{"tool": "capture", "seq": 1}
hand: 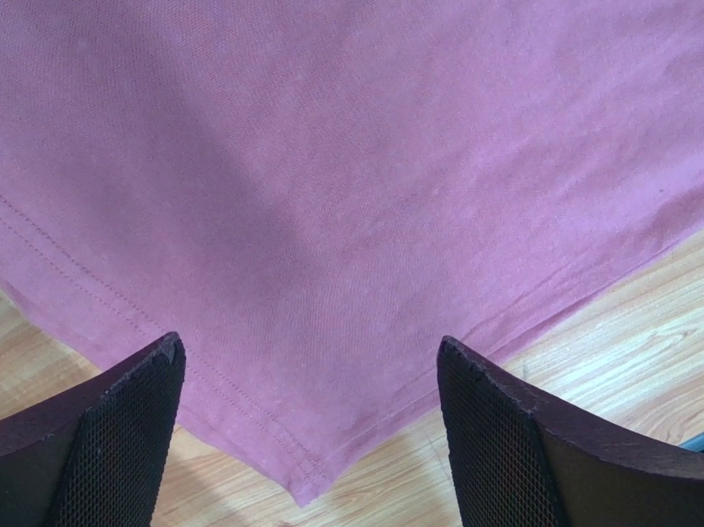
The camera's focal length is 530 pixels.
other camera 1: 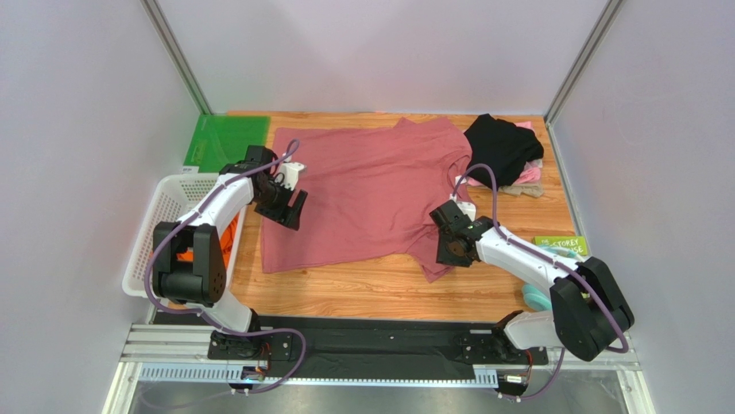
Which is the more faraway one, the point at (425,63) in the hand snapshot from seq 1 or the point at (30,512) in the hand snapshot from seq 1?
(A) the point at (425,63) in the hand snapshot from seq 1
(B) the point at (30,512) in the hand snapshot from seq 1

A

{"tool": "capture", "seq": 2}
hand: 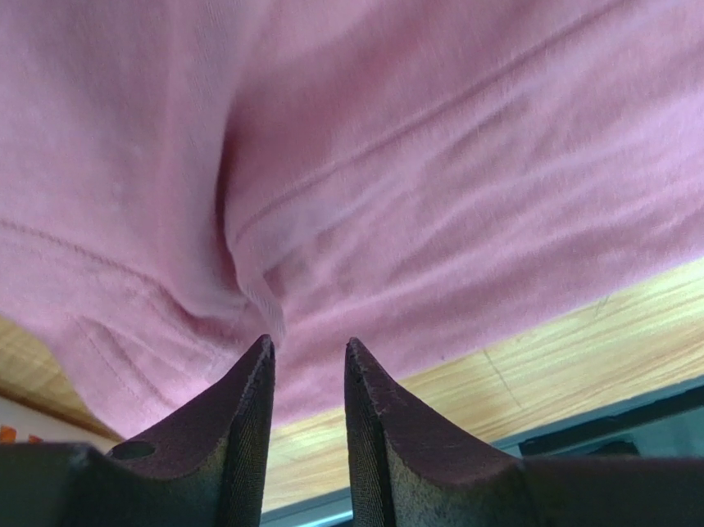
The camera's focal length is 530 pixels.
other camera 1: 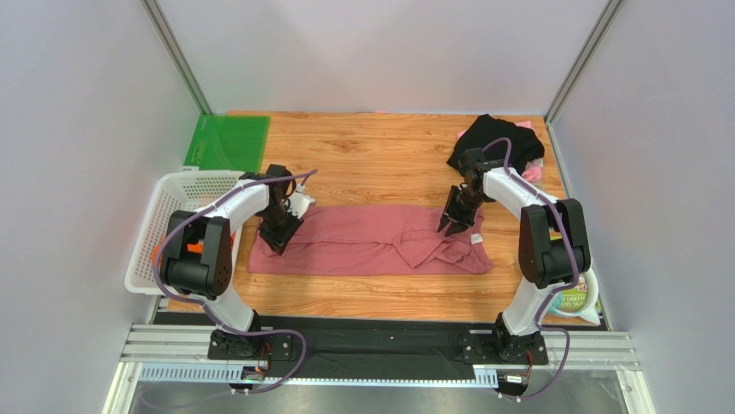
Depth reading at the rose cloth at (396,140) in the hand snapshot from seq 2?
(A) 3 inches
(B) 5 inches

B

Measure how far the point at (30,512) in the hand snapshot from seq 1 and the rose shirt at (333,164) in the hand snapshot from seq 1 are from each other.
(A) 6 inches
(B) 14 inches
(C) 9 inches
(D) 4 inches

A

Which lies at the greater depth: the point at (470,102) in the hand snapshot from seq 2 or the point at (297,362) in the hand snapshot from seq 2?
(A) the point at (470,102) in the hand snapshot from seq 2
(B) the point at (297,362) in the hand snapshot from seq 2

B

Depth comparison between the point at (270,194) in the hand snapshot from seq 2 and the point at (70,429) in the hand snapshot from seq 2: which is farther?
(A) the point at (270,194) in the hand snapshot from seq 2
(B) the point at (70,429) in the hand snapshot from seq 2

B

